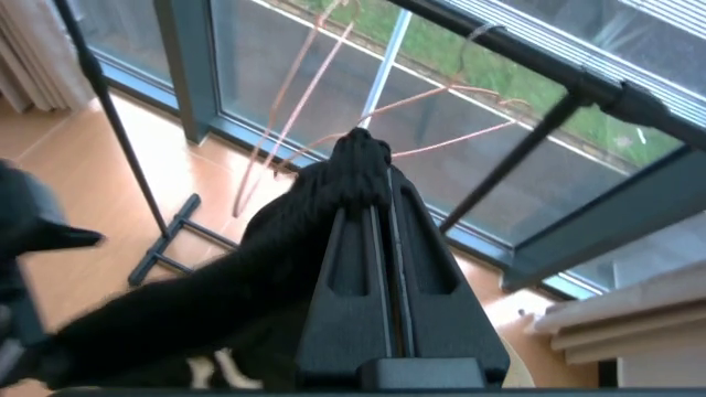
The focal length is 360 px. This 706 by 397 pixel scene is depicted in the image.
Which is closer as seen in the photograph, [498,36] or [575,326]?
[498,36]

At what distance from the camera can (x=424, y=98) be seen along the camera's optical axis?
3.437ft

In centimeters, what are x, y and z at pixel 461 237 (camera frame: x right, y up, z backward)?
(44.2, -15.9, -143.2)

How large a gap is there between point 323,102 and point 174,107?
28.07 inches

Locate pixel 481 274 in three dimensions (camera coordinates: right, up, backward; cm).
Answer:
(52.3, -30.6, -143.5)

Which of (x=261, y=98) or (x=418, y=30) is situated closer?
(x=418, y=30)

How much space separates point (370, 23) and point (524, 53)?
70.5 centimetres

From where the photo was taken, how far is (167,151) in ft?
4.60

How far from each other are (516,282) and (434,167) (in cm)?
56.5

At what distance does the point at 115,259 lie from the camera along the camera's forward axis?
1.22 m

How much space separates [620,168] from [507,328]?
28.28 inches

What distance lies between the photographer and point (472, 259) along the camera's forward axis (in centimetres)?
145.9

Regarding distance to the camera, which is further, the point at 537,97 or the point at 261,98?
the point at 261,98

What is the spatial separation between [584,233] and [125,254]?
150.2cm

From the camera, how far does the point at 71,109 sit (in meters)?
1.44

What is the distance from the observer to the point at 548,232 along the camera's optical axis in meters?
1.26

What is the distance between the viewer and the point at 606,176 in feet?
3.40

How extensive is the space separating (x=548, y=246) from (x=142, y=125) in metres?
1.61

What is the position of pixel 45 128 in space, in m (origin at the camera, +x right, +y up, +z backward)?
(-1.205, 0.273, -1.397)

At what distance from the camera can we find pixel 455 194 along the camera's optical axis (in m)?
1.34

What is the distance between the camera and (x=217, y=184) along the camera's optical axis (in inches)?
54.44

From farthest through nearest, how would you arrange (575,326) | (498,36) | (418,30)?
1. (575,326)
2. (418,30)
3. (498,36)

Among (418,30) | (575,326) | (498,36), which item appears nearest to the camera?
(498,36)
